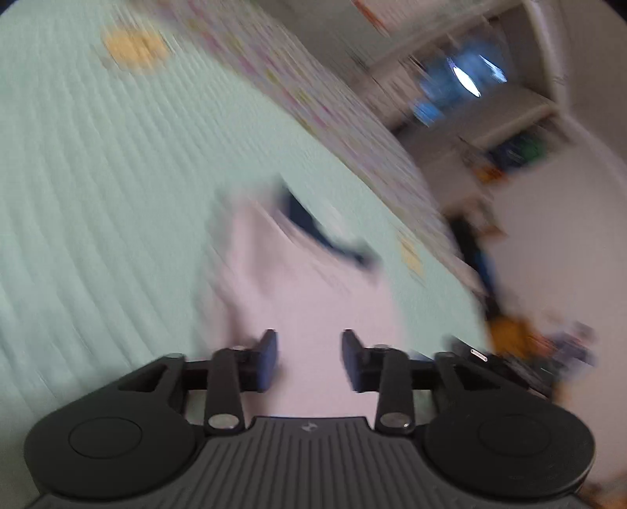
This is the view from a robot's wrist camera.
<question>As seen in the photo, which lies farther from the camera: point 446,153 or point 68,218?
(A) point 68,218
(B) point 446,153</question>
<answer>B</answer>
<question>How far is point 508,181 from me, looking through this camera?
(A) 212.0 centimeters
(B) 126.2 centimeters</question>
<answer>A</answer>
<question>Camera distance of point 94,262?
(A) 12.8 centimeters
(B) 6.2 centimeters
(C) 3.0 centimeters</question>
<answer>A</answer>
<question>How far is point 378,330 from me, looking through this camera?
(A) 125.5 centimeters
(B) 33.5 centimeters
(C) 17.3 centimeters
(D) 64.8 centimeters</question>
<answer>B</answer>
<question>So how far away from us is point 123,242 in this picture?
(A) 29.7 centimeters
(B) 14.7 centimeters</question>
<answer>B</answer>
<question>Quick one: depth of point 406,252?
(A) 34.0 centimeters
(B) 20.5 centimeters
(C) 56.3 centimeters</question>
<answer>C</answer>
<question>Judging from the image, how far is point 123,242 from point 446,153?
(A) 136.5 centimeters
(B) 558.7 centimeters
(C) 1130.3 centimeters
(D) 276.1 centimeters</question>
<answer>D</answer>
